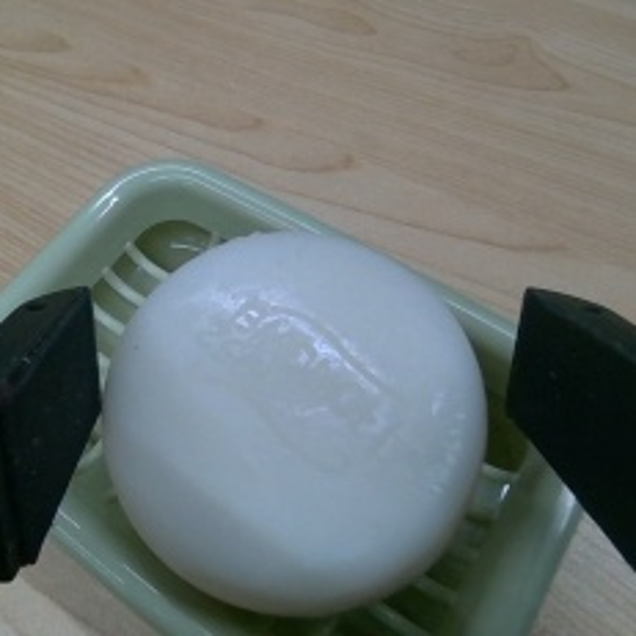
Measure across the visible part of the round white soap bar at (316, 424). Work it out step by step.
Physical size ≈ 5.9 cm
Edge pixels: (106, 424), (483, 424)
Size in pixels = 483 - 106 = 377 px
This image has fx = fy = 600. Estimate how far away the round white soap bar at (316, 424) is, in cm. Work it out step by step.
Depth = focal length * physical size / size in pixels = 600 * 5.9 / 377 = 9.4 cm
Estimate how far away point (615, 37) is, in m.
0.204
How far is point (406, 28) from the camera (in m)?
0.212
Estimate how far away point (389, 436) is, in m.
0.092
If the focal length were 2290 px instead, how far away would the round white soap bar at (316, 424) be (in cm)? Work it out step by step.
Depth = focal length * physical size / size in pixels = 2290 * 5.9 / 377 = 35.8 cm
